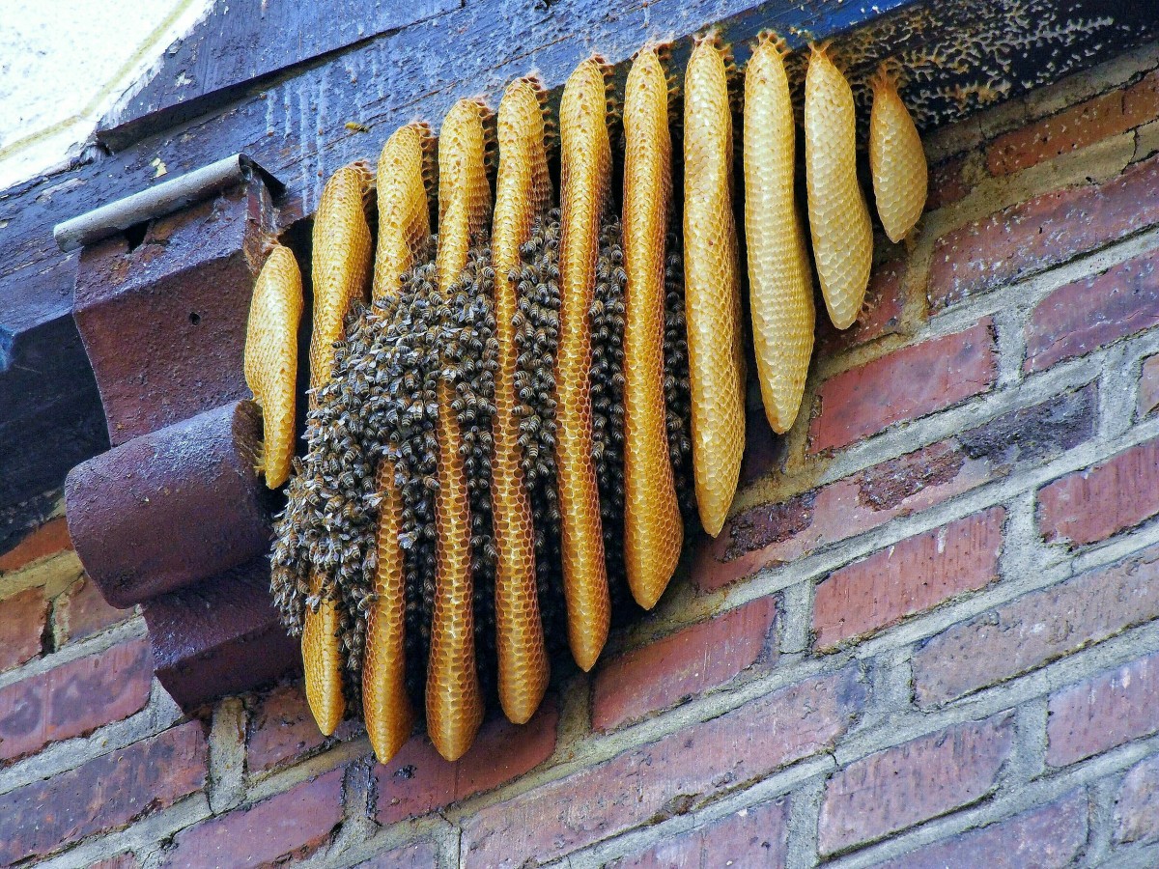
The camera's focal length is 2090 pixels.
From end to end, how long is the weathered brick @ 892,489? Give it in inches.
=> 9.8in
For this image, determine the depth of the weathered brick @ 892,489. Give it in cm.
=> 120.1cm
